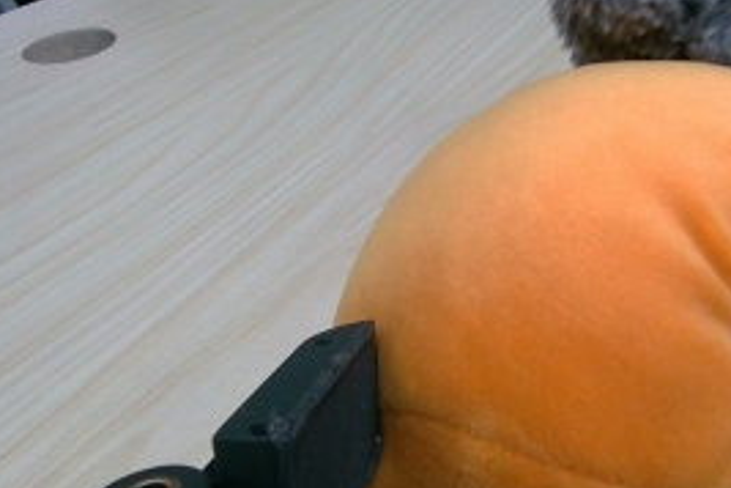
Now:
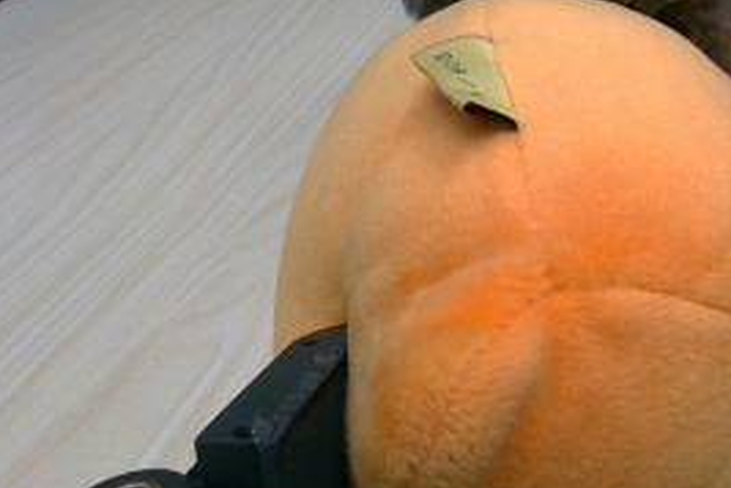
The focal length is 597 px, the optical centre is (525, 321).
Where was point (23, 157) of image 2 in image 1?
[207, 83]
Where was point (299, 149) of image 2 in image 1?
[460, 111]
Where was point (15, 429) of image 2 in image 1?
[200, 319]
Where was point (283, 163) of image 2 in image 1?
[445, 121]
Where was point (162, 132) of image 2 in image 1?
[332, 78]
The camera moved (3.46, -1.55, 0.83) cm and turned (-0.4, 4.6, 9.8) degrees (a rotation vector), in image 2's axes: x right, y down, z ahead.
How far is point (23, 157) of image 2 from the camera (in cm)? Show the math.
Match in image 1: (207, 83)
Lens distortion: small
With the camera's turn undone = (207, 83) rotated by (0.4, -4.6, -9.8) degrees = (103, 131)
Disparity in x = 103 - 23 = 80 px
Pixels from centre = 103 - 525 = -422 px
Depth = (focal length * move right - pixels from centre * move ahead) / disparity = (597 * 3.46 - (-422) * 0.83) / 80 = (2065.62 - (-350.26)) / 80 = 2415.88 / 80 = 30.2 cm
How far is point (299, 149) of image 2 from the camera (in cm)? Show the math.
Match in image 1: (460, 111)
Lens distortion: small
With the camera's turn undone = (460, 111) rotated by (0.4, -4.6, -9.8) degrees = (375, 122)
Disparity in x = 375 - 299 = 76 px
Pixels from centre = 375 - 525 = -150 px
Depth = (focal length * move right - pixels from centre * move ahead) / disparity = (597 * 3.46 - (-150) * 0.83) / 76 = (2065.62 - (-124.5)) / 76 = 2190.12 / 76 = 28.8 cm
